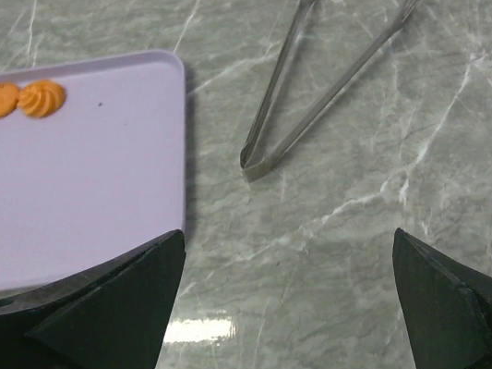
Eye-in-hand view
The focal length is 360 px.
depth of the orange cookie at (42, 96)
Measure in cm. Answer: It's about 33.2 centimetres away.
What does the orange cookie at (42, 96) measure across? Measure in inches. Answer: Around 1.6 inches across.
